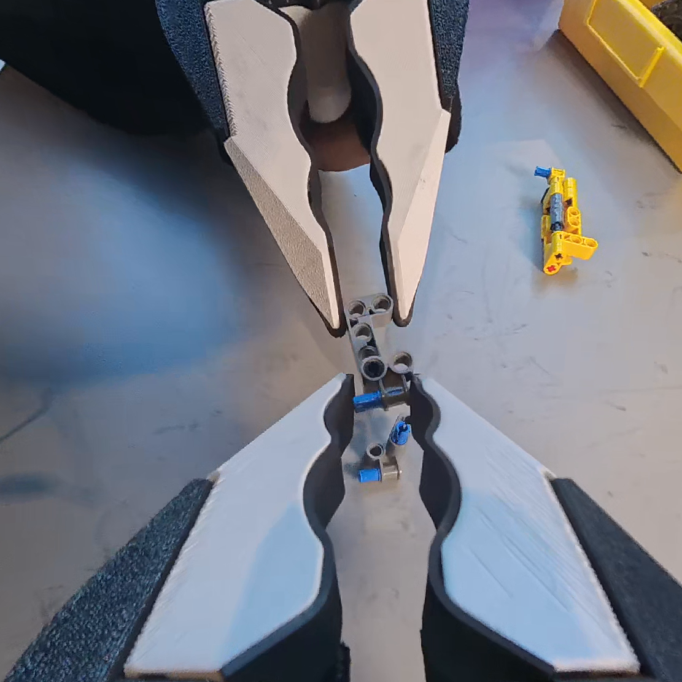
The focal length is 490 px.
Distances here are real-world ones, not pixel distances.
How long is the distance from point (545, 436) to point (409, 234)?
107 mm

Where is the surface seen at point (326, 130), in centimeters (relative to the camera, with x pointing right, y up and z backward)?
(-0.4, 8.5, -23.1)

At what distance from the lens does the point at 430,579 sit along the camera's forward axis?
0.069m

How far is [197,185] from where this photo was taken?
0.926ft

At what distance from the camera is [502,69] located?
0.389m

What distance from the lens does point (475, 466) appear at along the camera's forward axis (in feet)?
0.304

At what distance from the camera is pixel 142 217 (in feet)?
0.866

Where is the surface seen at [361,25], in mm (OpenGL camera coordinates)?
(8, 92, -169)

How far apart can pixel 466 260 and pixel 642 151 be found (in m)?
0.181

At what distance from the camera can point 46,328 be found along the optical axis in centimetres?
21.9

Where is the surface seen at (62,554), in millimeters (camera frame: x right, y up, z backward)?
(-91, -72, -162)

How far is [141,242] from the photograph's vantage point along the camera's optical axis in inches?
9.99

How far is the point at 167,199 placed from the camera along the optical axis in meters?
0.273

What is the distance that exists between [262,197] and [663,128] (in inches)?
12.15

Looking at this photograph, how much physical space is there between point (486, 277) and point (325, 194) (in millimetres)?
98

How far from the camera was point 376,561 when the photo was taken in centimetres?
16.5
